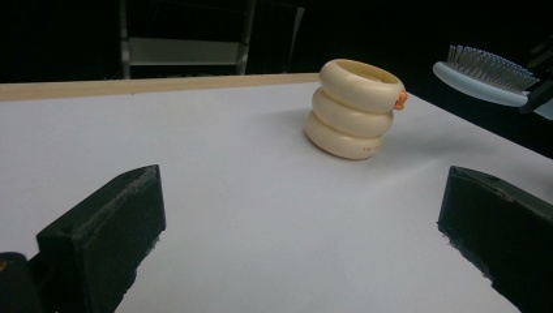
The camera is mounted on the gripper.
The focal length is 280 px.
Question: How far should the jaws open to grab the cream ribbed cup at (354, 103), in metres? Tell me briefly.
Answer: 0.095 meters wide.

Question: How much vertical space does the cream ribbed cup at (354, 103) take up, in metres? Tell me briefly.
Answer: Its top is 0.100 meters up.

